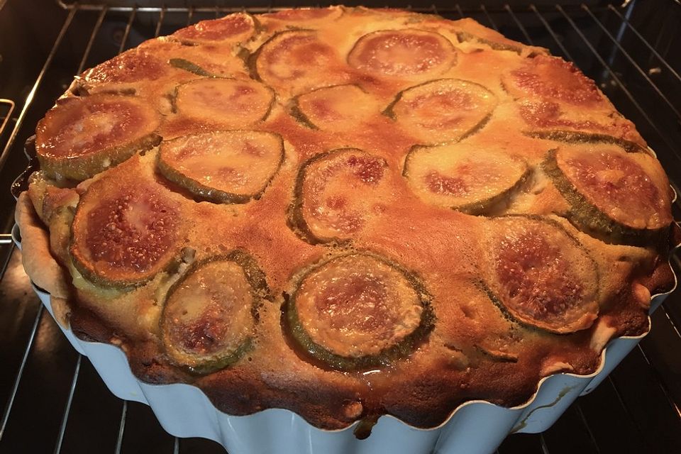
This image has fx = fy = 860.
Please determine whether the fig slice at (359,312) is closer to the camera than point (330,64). yes
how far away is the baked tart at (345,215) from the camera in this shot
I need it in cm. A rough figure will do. 33cm
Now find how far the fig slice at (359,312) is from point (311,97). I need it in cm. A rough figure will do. 12cm
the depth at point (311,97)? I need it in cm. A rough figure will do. 38cm
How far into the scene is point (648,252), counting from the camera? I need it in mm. 334mm
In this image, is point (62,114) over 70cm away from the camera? no
